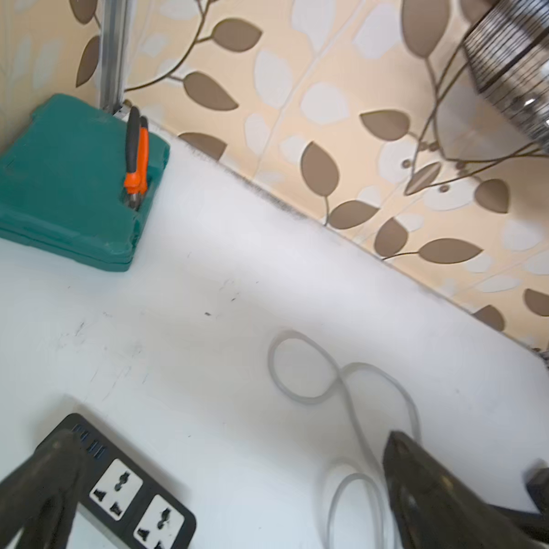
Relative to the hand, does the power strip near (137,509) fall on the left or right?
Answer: left
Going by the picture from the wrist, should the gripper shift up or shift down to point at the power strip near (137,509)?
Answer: down
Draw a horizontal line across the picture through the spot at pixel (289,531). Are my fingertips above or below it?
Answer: above
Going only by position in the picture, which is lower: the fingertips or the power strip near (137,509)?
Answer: the power strip near (137,509)
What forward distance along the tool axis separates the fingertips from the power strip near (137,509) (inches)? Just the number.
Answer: 3.9
